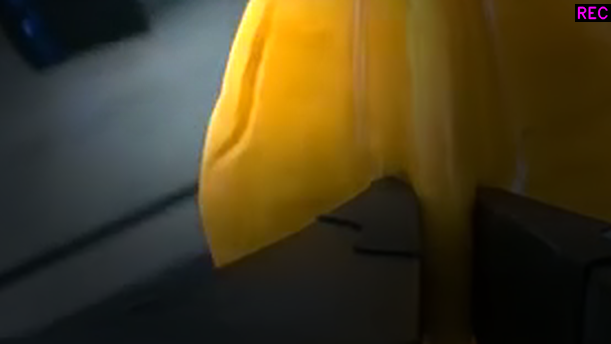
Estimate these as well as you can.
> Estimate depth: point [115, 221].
The depth is 1.80m.
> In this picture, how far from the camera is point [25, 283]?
Around 1.71m.
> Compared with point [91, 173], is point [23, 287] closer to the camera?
Yes.
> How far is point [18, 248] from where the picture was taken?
Roughly 1.81m from the viewpoint.
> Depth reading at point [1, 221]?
Point [1, 221] sits about 1.91m away.
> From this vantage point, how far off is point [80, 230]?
Depth: 1.80m.
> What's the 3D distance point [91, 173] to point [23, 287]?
It comes to 0.38m.
